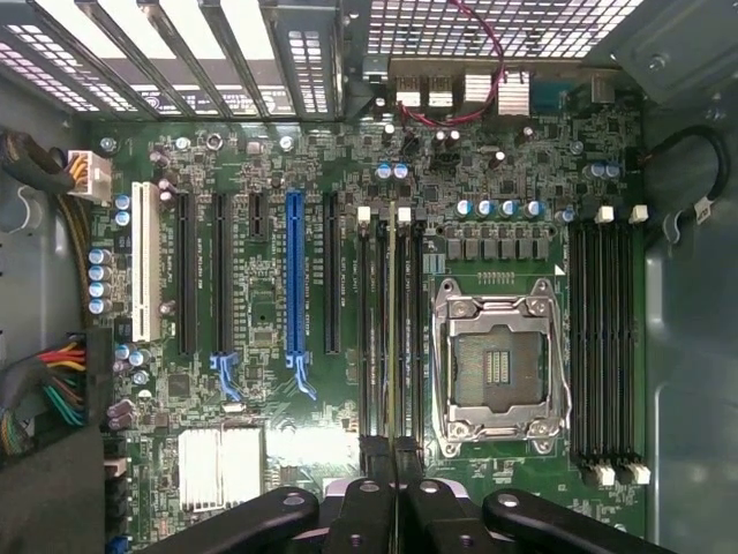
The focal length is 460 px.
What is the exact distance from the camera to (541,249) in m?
0.265

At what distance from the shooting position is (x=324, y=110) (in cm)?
24.7

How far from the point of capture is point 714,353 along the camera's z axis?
225 millimetres

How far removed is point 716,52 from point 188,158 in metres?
0.258

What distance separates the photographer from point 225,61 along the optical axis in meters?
0.194

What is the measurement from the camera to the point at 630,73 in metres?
0.223

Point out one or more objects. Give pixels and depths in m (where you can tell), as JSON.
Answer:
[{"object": "single silver processor socket", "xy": [498, 364], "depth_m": 0.265}, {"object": "green motherboard", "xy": [255, 335], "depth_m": 0.261}, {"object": "ram", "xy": [392, 335]}]

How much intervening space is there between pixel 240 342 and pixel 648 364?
243 millimetres

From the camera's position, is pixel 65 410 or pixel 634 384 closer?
pixel 65 410

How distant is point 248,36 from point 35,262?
0.505 feet

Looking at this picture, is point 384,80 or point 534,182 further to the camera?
point 534,182

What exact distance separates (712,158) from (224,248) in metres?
0.259

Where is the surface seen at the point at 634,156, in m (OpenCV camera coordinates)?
(0.162, -0.077, 0.273)

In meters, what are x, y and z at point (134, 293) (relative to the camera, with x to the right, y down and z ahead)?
(-0.126, 0.006, 0.243)

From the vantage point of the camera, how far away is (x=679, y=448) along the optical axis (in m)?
0.248

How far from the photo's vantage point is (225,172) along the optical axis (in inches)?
10.29

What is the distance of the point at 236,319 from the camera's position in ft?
0.856
